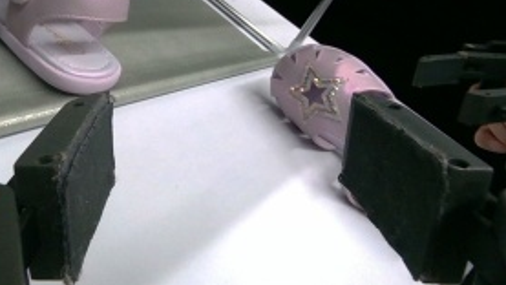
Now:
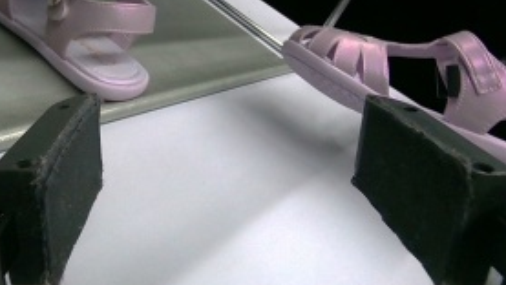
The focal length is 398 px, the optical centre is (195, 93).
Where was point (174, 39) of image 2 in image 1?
[152, 27]
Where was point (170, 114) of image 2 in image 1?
[144, 109]
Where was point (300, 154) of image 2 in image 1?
[280, 154]
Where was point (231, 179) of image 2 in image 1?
[206, 182]
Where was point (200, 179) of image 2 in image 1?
[172, 182]
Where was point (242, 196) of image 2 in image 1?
[217, 200]
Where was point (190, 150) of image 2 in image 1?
[164, 150]
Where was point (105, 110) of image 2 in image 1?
hidden
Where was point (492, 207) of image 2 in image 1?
on the gripper
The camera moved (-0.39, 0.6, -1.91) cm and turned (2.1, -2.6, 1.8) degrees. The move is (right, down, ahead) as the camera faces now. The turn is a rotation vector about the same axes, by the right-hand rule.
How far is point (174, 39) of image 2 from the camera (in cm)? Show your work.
In image 1: (152, 27)
Lens distortion: small
Corrected for the turn = (152, 27) rotated by (-2.1, 2.6, -1.8) degrees = (169, 43)
Disparity in x = 169 − 174 = -5 px, too small to triangulate
Depth ≈ 36.9 cm
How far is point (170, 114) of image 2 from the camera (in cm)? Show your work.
In image 1: (144, 109)
Lens distortion: small
Corrected for the turn = (144, 109) rotated by (-2.1, 2.6, -1.8) degrees = (163, 125)
Disparity in y = 125 − 114 = 11 px
Pixels from centre = 125 − 93 = 32 px
Depth = (focal length × move down − pixels from centre × move ahead) / disparity = (398 × 0.6 − 32 × (-1.91)) / 11 = (238.8 − (-61.12)) / 11 = 299.92 / 11 = 27.3 cm
